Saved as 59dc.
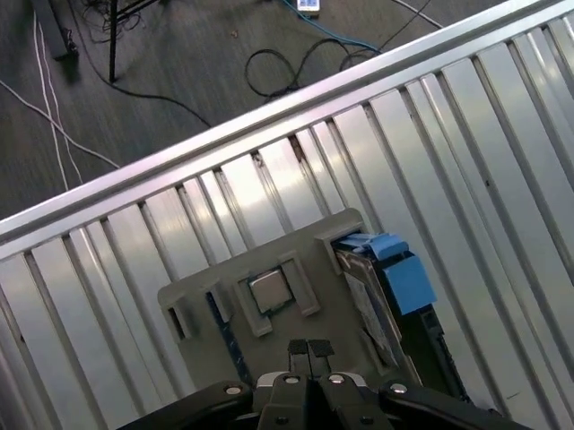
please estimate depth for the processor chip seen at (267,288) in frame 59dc 32.4cm
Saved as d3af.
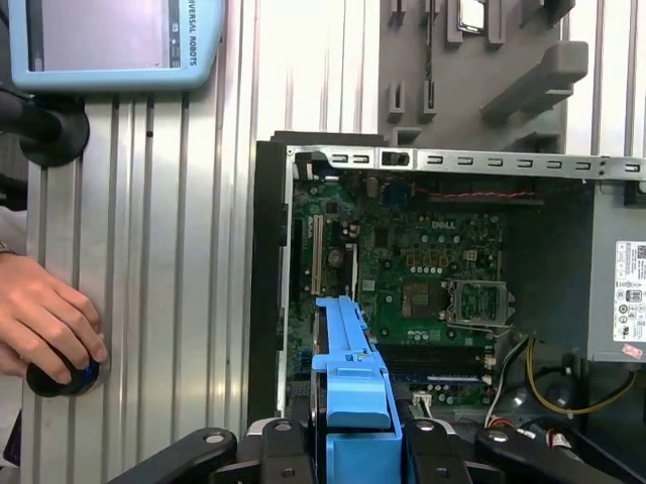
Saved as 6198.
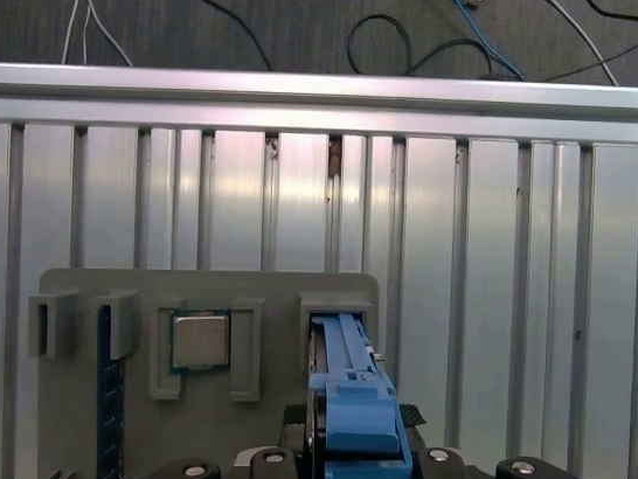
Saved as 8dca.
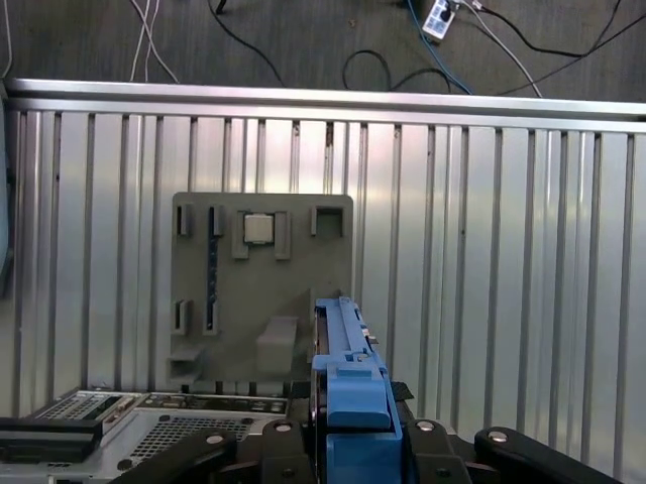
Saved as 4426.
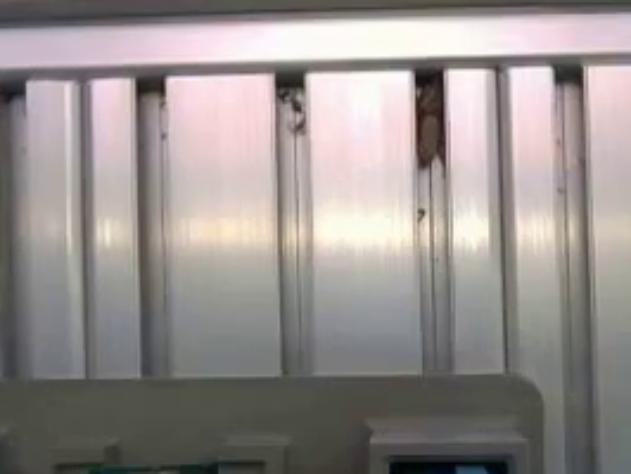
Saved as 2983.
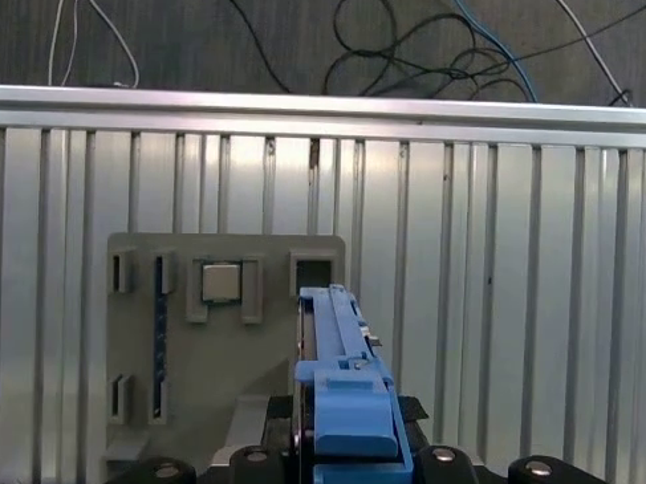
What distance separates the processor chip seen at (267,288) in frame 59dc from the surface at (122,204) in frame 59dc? 16.2cm
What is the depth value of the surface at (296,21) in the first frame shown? 120.5cm
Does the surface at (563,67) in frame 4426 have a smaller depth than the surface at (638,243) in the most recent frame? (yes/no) Yes
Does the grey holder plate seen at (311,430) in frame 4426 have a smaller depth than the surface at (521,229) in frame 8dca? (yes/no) Yes
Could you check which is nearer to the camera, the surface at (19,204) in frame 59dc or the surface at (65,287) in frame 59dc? The surface at (65,287) in frame 59dc
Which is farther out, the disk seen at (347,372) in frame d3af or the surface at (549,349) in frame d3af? The surface at (549,349) in frame d3af
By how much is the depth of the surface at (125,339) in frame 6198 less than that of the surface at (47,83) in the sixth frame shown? 99.8cm
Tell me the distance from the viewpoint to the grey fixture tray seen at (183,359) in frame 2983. 46.1cm
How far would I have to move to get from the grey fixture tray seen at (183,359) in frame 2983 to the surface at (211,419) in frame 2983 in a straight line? 5.9cm
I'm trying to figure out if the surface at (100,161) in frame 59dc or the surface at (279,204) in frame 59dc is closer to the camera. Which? The surface at (279,204) in frame 59dc
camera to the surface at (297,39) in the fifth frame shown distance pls 27.9cm
